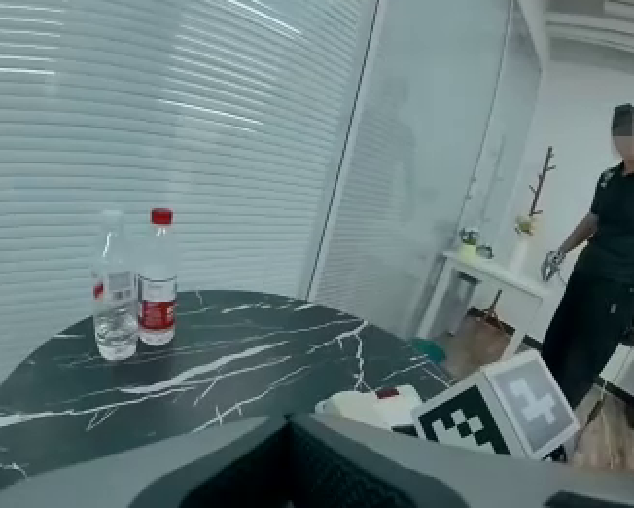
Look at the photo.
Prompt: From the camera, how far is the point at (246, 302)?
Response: The camera is 26.1 inches from the point at (246, 302).

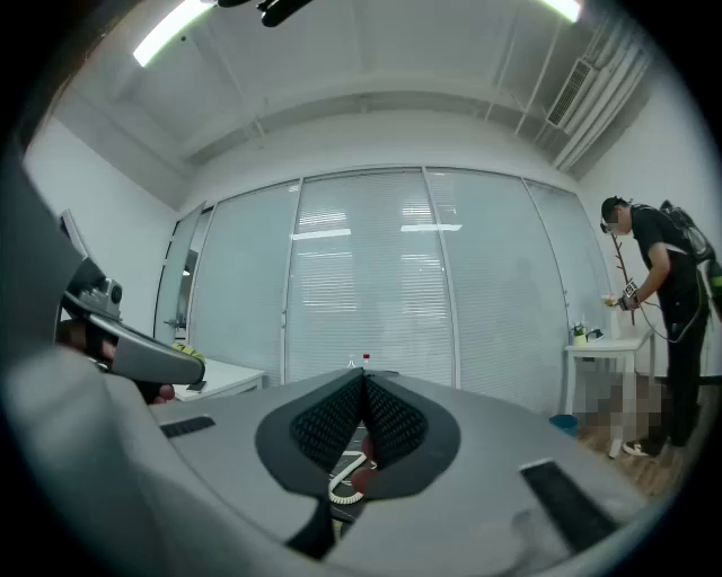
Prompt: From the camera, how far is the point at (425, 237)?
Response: The camera is 44.1 inches from the point at (425, 237).

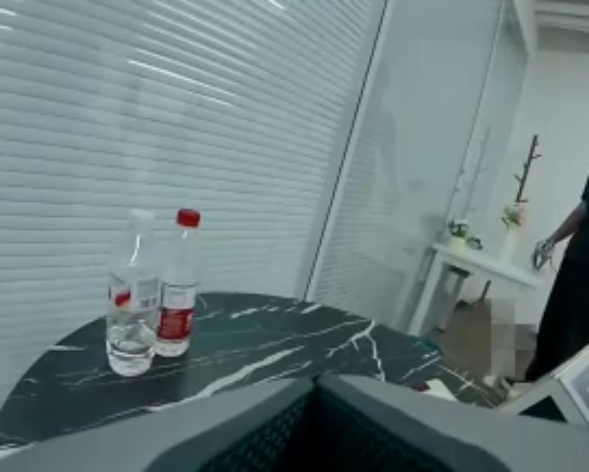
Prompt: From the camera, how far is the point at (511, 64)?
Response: The camera is 73.0 inches from the point at (511, 64).

